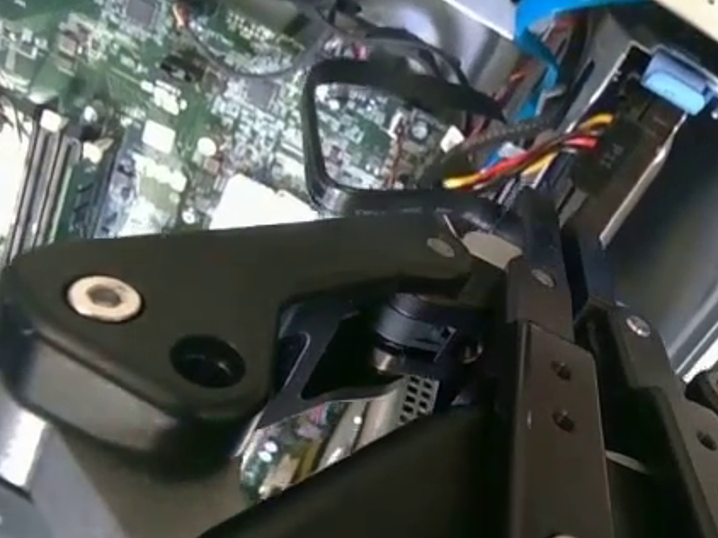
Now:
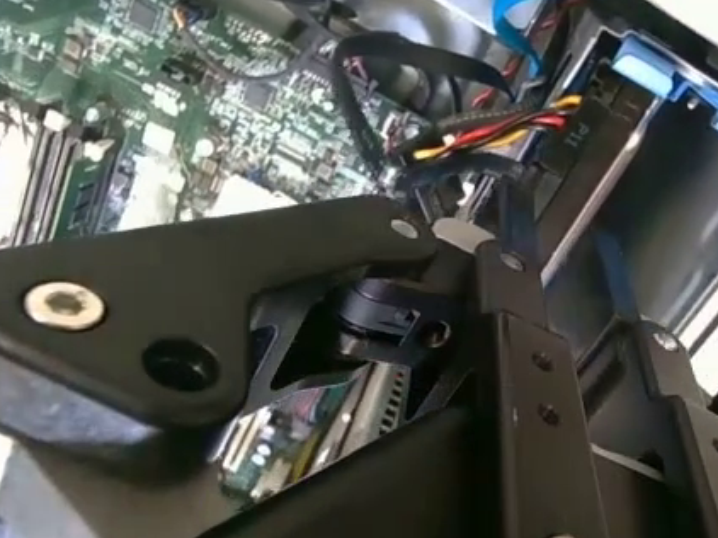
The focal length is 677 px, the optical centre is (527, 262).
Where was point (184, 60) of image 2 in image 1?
[184, 57]
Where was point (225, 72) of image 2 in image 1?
[227, 69]
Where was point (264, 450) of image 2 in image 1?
[271, 446]
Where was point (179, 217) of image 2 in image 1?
[181, 216]
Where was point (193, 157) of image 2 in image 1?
[194, 156]
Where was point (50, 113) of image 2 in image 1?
[46, 113]
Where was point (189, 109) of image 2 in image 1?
[190, 107]
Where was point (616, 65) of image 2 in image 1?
[647, 81]
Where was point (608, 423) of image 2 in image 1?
hidden
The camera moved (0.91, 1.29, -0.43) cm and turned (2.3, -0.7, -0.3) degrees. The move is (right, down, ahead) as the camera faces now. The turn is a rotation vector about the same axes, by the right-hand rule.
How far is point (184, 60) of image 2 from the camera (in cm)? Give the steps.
Match in image 1: (184, 57)
Lens distortion: small
Corrected for the turn = (184, 57) rotated by (-2.3, 0.7, 0.3) degrees = (199, 86)
Disparity in y = 86 - 60 = 26 px
Pixels from centre = 86 - 262 = -176 px
Depth = (focal length * move down - pixels from centre * move ahead) / disparity = (677 * 1.29 - (-176) * (-0.43)) / 26 = (873.33 - 75.68) / 26 = 797.65 / 26 = 30.7 cm
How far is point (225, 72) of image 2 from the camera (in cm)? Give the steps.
Match in image 1: (227, 69)
Lens distortion: small
Corrected for the turn = (227, 69) rotated by (-2.3, 0.7, 0.3) degrees = (241, 97)
Disparity in y = 97 - 72 = 25 px
Pixels from centre = 97 - 262 = -165 px
Depth = (focal length * move down - pixels from centre * move ahead) / disparity = (677 * 1.29 - (-165) * (-0.43)) / 25 = (873.33 - 70.95) / 25 = 802.38 / 25 = 32.1 cm
